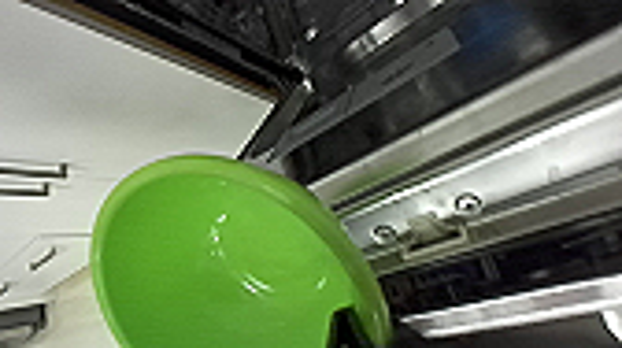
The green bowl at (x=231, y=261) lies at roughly 175 millimetres from the camera.
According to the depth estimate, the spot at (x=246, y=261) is 174 millimetres from the camera.
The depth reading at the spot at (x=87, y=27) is 438 millimetres.
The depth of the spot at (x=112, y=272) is 155 millimetres.
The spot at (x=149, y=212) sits 154 millimetres from the camera.
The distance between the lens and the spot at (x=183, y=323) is 165 millimetres.
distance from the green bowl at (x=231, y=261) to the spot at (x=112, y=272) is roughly 54 millimetres
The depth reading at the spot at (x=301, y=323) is 163 millimetres.
